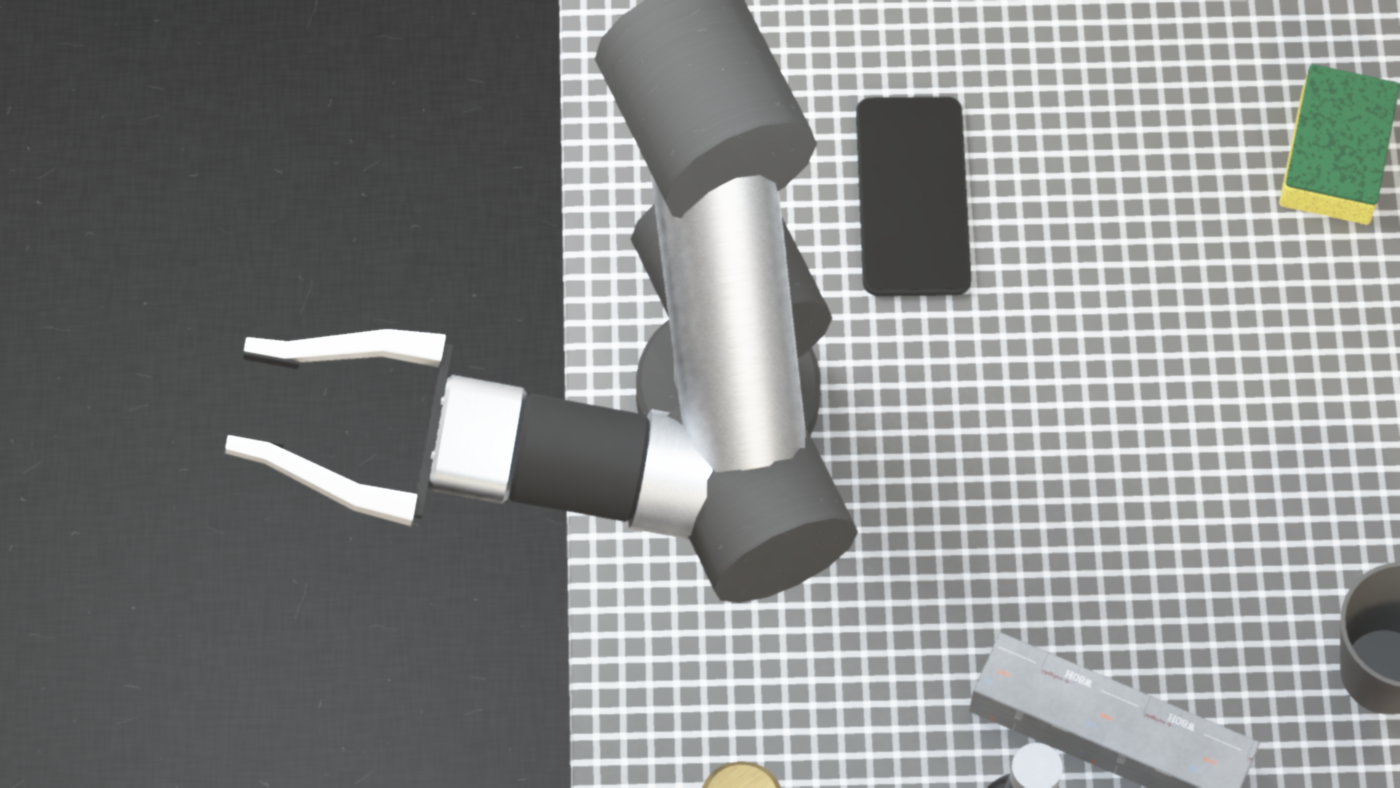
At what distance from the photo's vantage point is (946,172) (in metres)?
2.649

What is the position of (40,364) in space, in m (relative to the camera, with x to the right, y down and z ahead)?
(-0.595, -0.027, 3.352)

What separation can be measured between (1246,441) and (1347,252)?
16.8 cm

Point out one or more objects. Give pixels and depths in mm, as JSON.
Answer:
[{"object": "phone", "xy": [913, 196], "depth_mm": 2640}]

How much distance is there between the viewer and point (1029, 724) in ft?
8.049

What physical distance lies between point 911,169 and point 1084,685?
41.9cm

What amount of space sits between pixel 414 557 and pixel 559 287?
0.294 metres

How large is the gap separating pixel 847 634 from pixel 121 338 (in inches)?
42.57

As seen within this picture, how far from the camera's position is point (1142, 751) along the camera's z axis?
95.59 inches

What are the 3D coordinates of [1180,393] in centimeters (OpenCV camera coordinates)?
(33.4, 0.0, 258.4)

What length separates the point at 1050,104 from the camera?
2683 millimetres

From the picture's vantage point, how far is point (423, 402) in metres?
3.337

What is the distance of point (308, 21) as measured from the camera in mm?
3507

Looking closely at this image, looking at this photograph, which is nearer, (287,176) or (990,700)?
(990,700)

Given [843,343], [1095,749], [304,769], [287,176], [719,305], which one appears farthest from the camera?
[287,176]

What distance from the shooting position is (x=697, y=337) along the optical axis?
2.216m

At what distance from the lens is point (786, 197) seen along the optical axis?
8.690 ft

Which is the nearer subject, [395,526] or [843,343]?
[843,343]
